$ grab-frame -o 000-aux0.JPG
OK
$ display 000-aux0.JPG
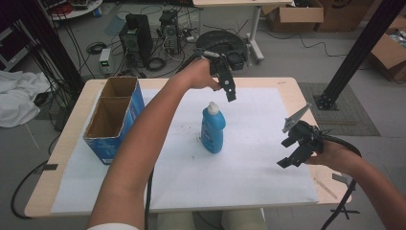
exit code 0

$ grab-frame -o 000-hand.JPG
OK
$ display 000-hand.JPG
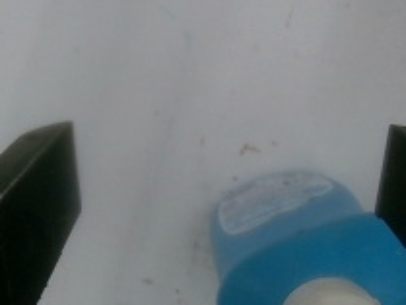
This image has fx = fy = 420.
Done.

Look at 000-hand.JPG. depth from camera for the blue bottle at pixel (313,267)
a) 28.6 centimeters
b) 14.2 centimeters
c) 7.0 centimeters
b)
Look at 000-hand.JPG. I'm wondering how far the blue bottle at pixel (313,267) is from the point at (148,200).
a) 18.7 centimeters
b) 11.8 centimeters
a)
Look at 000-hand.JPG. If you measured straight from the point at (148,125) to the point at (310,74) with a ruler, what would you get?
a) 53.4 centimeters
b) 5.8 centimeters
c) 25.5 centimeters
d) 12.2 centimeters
d)
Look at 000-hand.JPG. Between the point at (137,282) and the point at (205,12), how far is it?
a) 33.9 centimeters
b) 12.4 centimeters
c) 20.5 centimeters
c)
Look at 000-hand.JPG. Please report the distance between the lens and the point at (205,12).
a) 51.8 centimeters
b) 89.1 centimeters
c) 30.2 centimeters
c)
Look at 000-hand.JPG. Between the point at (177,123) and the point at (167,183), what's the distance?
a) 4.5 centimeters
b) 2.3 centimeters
a)
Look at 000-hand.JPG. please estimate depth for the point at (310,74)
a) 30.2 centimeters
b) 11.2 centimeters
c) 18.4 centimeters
a)
